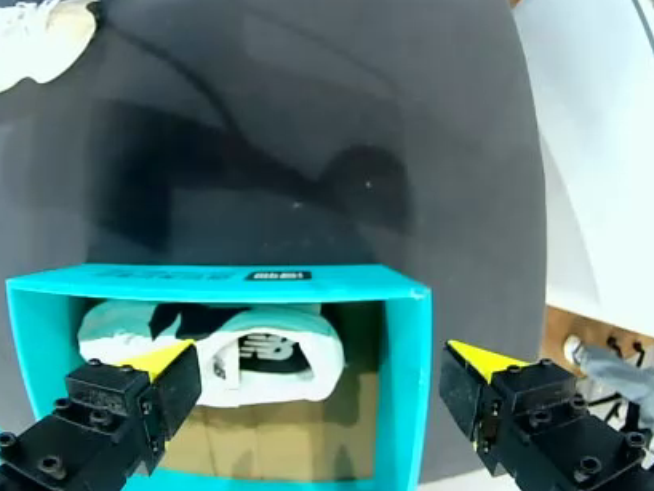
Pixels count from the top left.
Q: What distance is the spot at pixel (x=358, y=272) from the camera at?
A: 31.3 centimetres.
Q: In this picture, how far from the camera is the spot at pixel (x=357, y=295)?
A: 22.7 centimetres.
Q: Ranking the spot at pixel (x=576, y=155) and the spot at pixel (x=539, y=101) by distance from the camera, which comes out farther?
A: The spot at pixel (x=539, y=101).
Q: Give the range difference of the spot at pixel (x=327, y=363) relative to the spot at pixel (x=159, y=400).
A: 19.0 centimetres.
Q: Depth of the spot at pixel (x=539, y=5) from the viewer?
A: 77.1 centimetres.
Q: Judging from the image, how far is the spot at pixel (x=539, y=5) from the spot at pixel (x=576, y=155)?
A: 55.5 centimetres.
